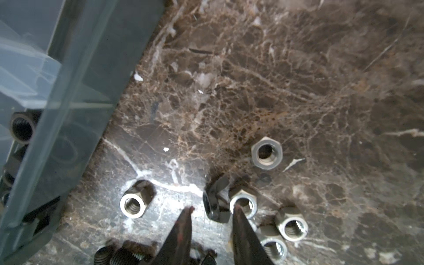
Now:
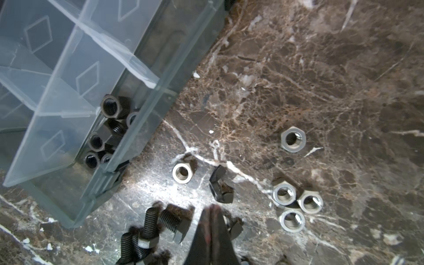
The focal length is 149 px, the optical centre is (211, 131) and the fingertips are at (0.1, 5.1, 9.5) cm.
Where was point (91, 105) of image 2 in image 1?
out of view
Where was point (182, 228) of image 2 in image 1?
out of view
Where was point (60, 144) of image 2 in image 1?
out of view
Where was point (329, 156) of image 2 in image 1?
[312, 168]
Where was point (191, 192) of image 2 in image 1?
[150, 224]
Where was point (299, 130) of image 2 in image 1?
[273, 142]
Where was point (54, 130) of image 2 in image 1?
out of view
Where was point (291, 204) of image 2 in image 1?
[270, 231]
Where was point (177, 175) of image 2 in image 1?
[127, 208]
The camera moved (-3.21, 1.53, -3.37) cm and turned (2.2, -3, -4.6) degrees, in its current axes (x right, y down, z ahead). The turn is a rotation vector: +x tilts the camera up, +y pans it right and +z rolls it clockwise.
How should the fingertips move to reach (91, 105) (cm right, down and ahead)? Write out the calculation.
Same point in image 1: out of view, so can't triangulate
Depth by eye: about 14.9 cm
Right of the camera = (x - centre x) * depth / focal length = (91 - 211) * 14.9 / 149 = -12.0 cm
Down from the camera = (y - centre y) * depth / focal length = (105 - 131) * 14.9 / 149 = -2.6 cm
From the fingertips = (right, down, depth) - fingertips = (-12.0, -2.6, 14.9) - (0.1, 5.1, 9.5) = (-12.1, -7.7, 5.4) cm
If I closed now, would that point be between the fingertips? no
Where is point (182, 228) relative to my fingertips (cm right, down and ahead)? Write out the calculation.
Same point in image 1: out of view, so can't triangulate
Depth by eye: about 15.3 cm
Right of the camera: about -3.0 cm
Down from the camera: about 9.3 cm
From the fingertips = (right, down, depth) - fingertips = (-3.0, 9.3, 15.3) - (0.1, 5.1, 9.5) = (-3.1, 4.2, 5.8) cm
If I closed now, would that point be between the fingertips? no
